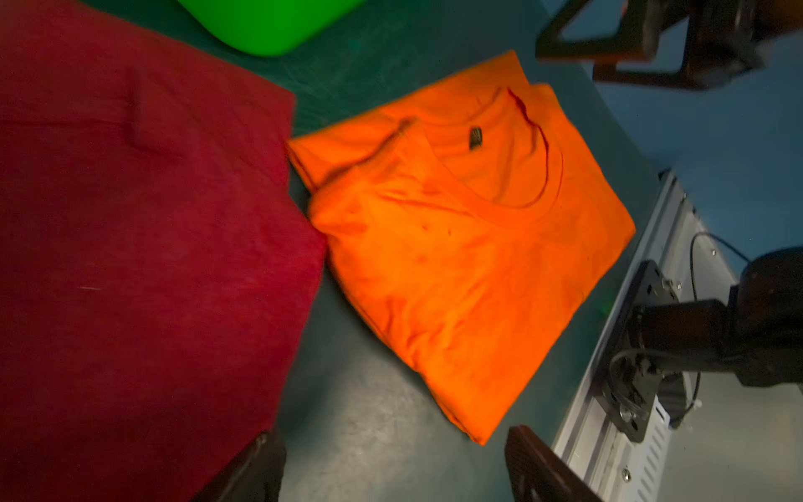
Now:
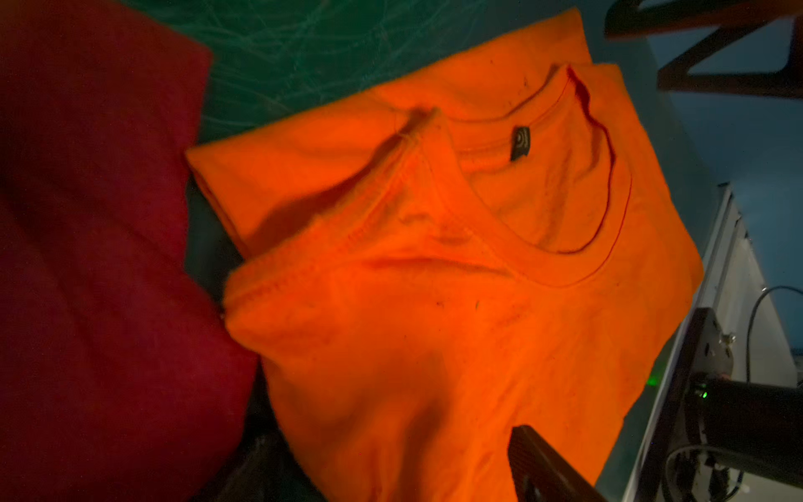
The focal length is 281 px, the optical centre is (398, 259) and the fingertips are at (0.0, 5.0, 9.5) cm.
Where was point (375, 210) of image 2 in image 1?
[384, 169]
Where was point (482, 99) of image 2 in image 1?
[447, 112]
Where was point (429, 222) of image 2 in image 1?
[415, 181]
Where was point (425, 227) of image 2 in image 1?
[413, 184]
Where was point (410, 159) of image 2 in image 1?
[401, 144]
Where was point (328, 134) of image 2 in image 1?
[355, 133]
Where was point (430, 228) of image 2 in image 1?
[416, 184]
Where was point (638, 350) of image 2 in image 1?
[577, 276]
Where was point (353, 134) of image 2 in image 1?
[368, 133]
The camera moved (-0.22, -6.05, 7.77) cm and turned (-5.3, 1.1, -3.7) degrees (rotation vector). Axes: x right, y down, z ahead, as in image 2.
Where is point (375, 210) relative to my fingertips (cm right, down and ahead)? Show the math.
In image 1: (384, 169)
Lens distortion: small, but non-square pixels can throw off triangulation
Depth by eye ≈ 9.8 cm
Right of the camera = (x - centre x) · depth / focal length = (375 - 398) · 9.8 / 281 = -0.8 cm
Down from the camera = (y - centre y) · depth / focal length = (210 - 259) · 9.8 / 281 = -1.7 cm
Offset = (right, down, depth) - fingertips = (-0.8, -1.7, 9.8) - (0.0, 5.0, 9.5) = (-0.8, -6.7, 0.3) cm
Between the fingers? no
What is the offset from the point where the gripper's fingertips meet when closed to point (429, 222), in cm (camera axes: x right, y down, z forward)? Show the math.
In image 1: (415, 181)
Lens distortion: small, but non-square pixels can throw off triangulation
Depth by eye ≈ 11.4 cm
Right of the camera = (x - centre x) · depth / focal length = (429 - 398) · 11.4 / 281 = 1.3 cm
Down from the camera = (y - centre y) · depth / focal length = (222 - 259) · 11.4 / 281 = -1.5 cm
Offset = (right, down, depth) - fingertips = (1.3, -1.5, 11.4) - (0.0, 5.0, 9.5) = (1.3, -6.5, 1.9) cm
Between the fingers? no
